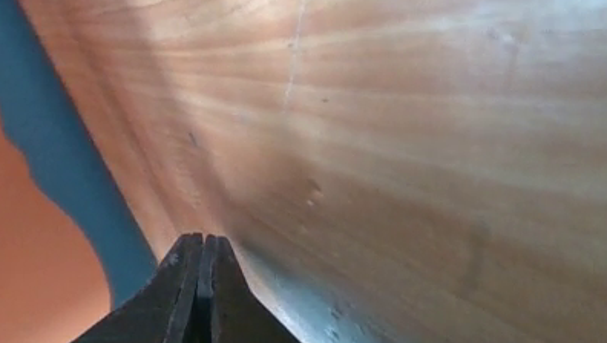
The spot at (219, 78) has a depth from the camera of 0.109 m.
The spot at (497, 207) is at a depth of 0.063 m.
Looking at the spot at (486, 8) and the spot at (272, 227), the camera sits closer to the spot at (486, 8).
